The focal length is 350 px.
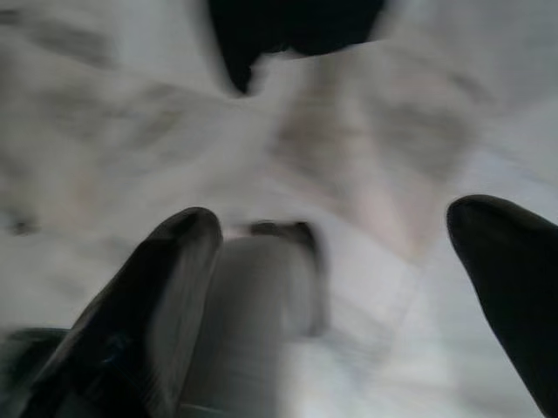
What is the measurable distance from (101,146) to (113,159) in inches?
1.76

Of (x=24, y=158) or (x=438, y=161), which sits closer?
(x=438, y=161)

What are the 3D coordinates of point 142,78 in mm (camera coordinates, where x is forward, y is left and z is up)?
(816, 317, 290)

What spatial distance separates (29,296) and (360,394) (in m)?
0.801

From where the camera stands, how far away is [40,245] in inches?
33.57

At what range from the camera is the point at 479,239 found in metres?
0.086

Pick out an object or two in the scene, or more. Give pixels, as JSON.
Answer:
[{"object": "black garment", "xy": [296, 25]}]

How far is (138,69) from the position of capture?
81.8 cm

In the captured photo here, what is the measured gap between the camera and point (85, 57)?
0.835 metres

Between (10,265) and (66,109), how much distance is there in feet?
1.350

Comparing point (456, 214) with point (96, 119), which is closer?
point (456, 214)

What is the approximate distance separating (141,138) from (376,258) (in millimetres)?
586

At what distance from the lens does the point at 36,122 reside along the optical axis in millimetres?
855

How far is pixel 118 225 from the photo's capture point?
0.824 metres

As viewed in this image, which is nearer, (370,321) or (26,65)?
(370,321)

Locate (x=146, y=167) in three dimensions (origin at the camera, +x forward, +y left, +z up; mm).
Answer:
(815, 308, 82)

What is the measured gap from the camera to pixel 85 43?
0.834 m

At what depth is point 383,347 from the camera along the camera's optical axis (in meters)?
0.595
